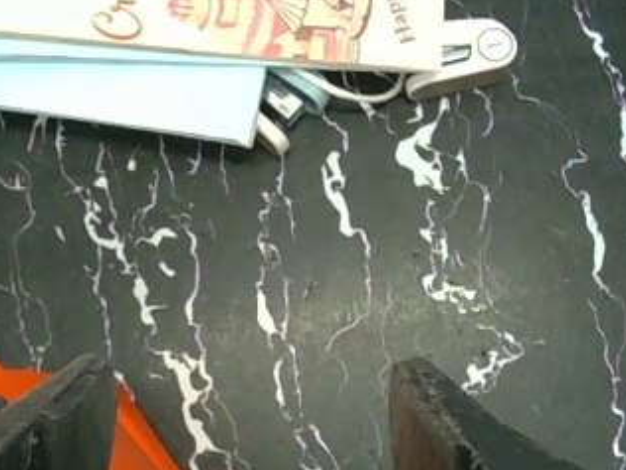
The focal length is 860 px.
[request] How far back from the lens is the point at [464, 284]? Report lengths in inches.
[reply] 19.9 in.
[request] Quick check: how far is the point at [369, 213] from the point at [415, 149]? Report lengths in inches.
[reply] 1.9 in.
[request] Guess how far the point at [58, 58] is from the lens. Report lengths in inches.
[reply] 19.3 in.
[request] Give me the depth of the point at [105, 187]. Report lengths in inches.
[reply] 20.5 in.
[request] Between the point at [415, 149] and the point at [24, 419], what's closest to the camera?
[reply] The point at [24, 419].
[request] Estimate how far from the lens the point at [369, 213] is. Report lengths in inches.
[reply] 20.3 in.
